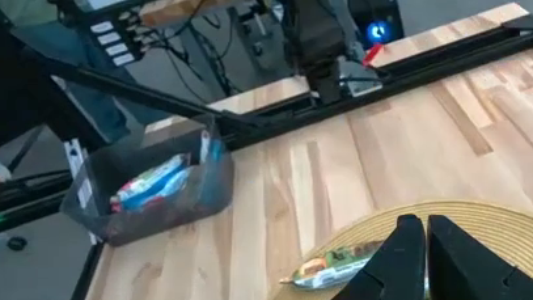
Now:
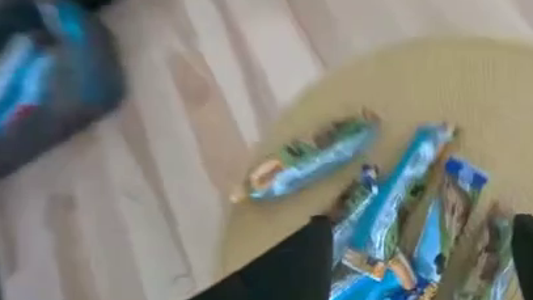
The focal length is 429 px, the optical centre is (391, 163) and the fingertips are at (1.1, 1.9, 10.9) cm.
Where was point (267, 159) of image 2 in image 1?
[315, 258]
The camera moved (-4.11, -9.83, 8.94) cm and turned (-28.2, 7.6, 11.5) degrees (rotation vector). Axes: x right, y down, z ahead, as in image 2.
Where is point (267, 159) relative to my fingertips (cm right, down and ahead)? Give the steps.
Match in image 1: (315, 258)
Lens distortion: small
With the camera's turn undone = (315, 258) rotated by (28.2, -7.6, -11.5) degrees = (253, 63)
Shift in y = 63 - 159 = -96 px
Pixels from centre = 63 - 163 = -100 px
Depth = (focal length * move down - pixels from centre * move ahead) / shift = (429 * (-9.83) - (-100) * 8.94) / (-96) = (-4217.07 - (-894)) / (-96) = -3323.07 / (-96) = 34.6 cm
Right of the camera = (x - centre x) * depth / focal length = (267 - 391) * 34.6 / 429 = -10.0 cm
Down from the camera = (y - centre y) * depth / focal length = (159 - 163) * 34.6 / 429 = -0.3 cm
Offset = (right, down, depth) - fingertips = (-10.0, -0.3, 34.6) - (1.1, 1.9, 10.9) = (-11.1, -2.2, 23.7) cm
Is that point where the fingertips would close? no
